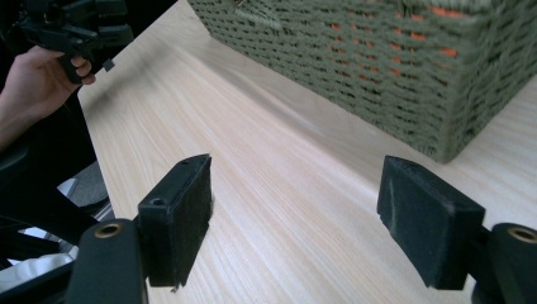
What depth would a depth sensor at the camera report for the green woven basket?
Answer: 14.3 cm or so.
